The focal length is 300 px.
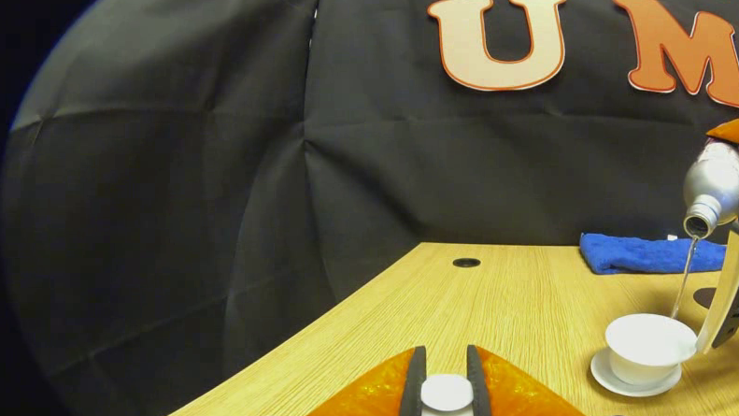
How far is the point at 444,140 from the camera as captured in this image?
2.081 feet

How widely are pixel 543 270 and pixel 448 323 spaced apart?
258mm

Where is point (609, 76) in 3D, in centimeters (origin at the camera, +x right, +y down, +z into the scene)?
(47.1, -33.4, 41.6)

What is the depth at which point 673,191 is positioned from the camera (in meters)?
0.395

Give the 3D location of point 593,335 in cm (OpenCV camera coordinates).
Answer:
(23.7, 15.9, 23.0)

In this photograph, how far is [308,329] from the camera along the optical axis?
1.054 ft

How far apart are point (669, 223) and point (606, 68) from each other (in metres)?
0.426

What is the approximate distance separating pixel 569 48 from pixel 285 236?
30.61 inches

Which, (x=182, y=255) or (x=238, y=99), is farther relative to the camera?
(x=238, y=99)

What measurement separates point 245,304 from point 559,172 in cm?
71.6

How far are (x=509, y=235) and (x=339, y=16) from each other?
776 mm

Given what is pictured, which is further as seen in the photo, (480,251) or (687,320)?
(480,251)

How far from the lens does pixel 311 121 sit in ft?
2.318

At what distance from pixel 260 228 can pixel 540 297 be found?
52.6 cm

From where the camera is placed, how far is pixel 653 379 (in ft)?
0.357

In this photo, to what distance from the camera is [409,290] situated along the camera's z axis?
44.5 cm

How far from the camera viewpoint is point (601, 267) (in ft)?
1.265

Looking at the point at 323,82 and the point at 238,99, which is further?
the point at 323,82

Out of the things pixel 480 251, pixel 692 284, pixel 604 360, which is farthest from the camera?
pixel 480 251

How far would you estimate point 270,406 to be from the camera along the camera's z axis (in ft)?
0.597

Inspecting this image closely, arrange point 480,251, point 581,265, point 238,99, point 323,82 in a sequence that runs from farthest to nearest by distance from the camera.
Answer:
1. point 323,82
2. point 480,251
3. point 238,99
4. point 581,265

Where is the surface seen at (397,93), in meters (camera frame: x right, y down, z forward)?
(0.053, -0.301, 0.649)

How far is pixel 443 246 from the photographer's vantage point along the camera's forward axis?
683 mm
